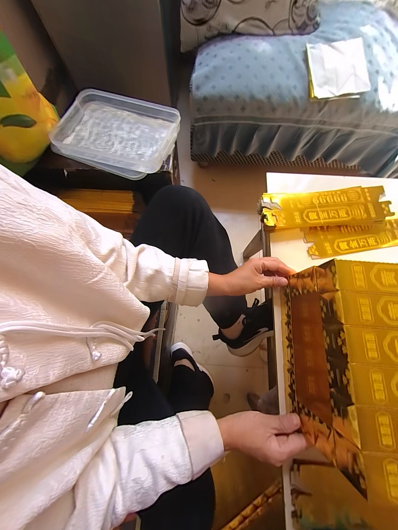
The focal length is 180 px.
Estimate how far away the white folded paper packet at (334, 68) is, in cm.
68.7
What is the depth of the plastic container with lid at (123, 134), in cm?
51.5
